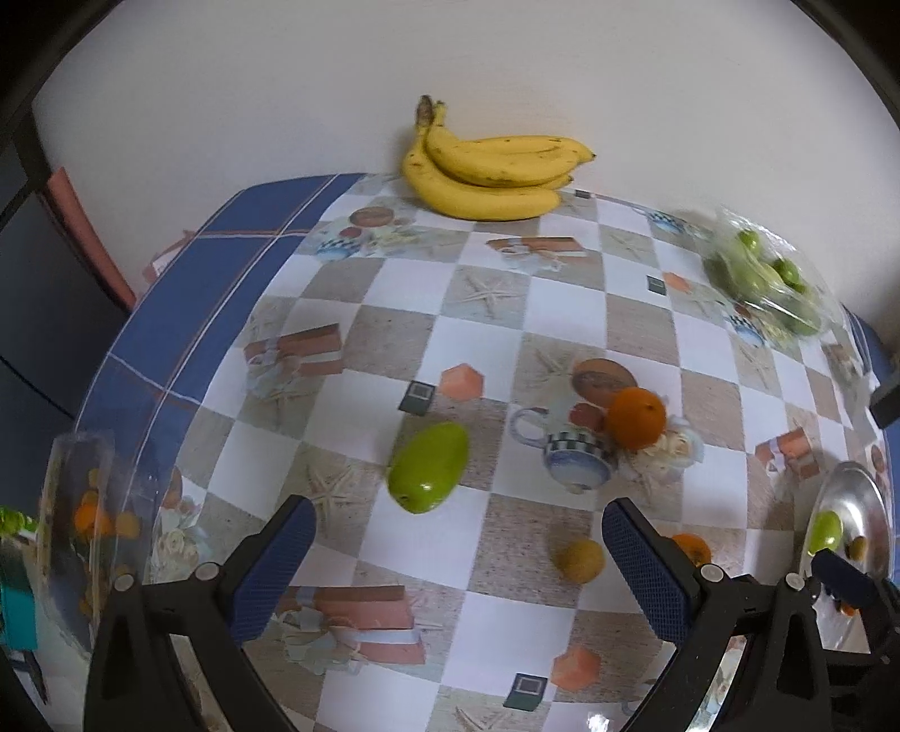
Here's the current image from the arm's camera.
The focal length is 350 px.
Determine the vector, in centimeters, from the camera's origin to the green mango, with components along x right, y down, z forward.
(-1.4, 4.1, 17.6)
